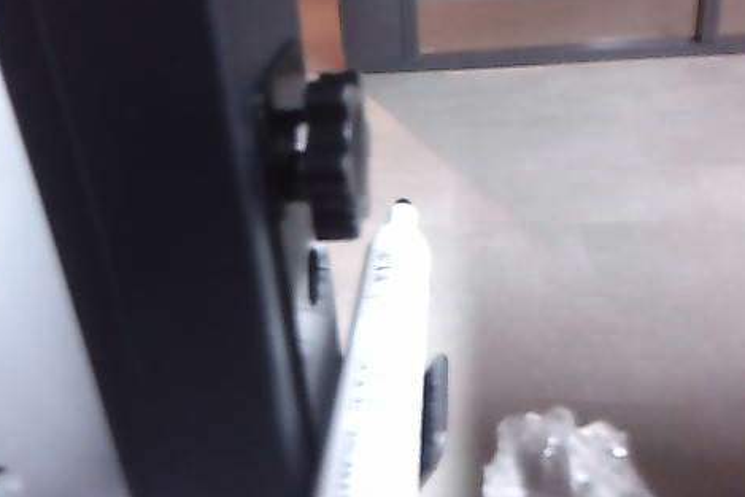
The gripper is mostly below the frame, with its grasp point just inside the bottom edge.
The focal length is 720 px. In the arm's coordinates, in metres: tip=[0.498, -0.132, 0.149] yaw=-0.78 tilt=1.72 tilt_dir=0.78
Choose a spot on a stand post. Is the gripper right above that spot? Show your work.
Stand post: pixel (169, 211)
Spot straight below the gripper: (251, 474)
Offset right in the image ≈ -0.006 m
Offset up in the image ≈ 0.007 m
Image right, in the arm's axes = (cos(yaw), sin(yaw)) = (cos(-0.78), sin(-0.78)) = (0.711, -0.703)
Image up, in the arm's axes = (-sin(yaw), cos(yaw)) = (0.703, 0.711)
Move = offset right × image right + offset up × image up = -0.006 × (0.711, -0.703) + 0.007 × (0.703, 0.711) = (0.001, 0.009) m
Target = tip + move = (0.498, -0.132) + (0.001, 0.009) = (0.499, -0.123) m
Length of the move = √(0.001² + 0.009²) = 0.009 m
Lined up (within 0.02 m)? 0.009 < 0.02, so yes
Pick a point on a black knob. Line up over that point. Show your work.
Black knob: pixel (320, 151)
Spot straight below the gripper: (251, 474)
Offset right in the image ≈ 0.013 m
Offset up in the image ≈ 0.012 m
Image right, in the arm's axes = (cos(yaw), sin(yaw)) = (cos(-0.78), sin(-0.78)) = (0.711, -0.703)
Image up, in the arm's axes = (-sin(yaw), cos(yaw)) = (0.703, 0.711)
Move = offset right × image right + offset up × image up = 0.013 × (0.711, -0.703) + 0.012 × (0.703, 0.711) = (0.018, -0.001) m
Target = tip + move = (0.498, -0.132) + (0.018, -0.001) = (0.516, -0.133) m
Length of the move = √(0.018² + (-0.001)²) = 0.018 m
Lined up to begin with (within 0.02 m)? 0.018 < 0.02, so yes
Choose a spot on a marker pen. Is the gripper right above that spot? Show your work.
Marker pen: pixel (377, 386)
Spot straight below the gripper: (251, 474)
Offset right in the image ≈ 0.018 m
Offset up in the image ≈ 0.023 m
Image right, in the arm's axes = (cos(yaw), sin(yaw)) = (cos(-0.78), sin(-0.78)) = (0.711, -0.703)
Image up, in the arm's axes = (-sin(yaw), cos(yaw)) = (0.703, 0.711)
Move = offset right × image right + offset up × image up = 0.018 × (0.711, -0.703) + 0.023 × (0.703, 0.711) = (0.029, 0.004) m
Target = tip + move = (0.498, -0.132) + (0.029, 0.004) = (0.527, -0.128) m
Length of the move = √(0.029² + 0.004²) = 0.029 m
Lined up (within 0.02 m)? 0.029 ≥ 0.02, so no
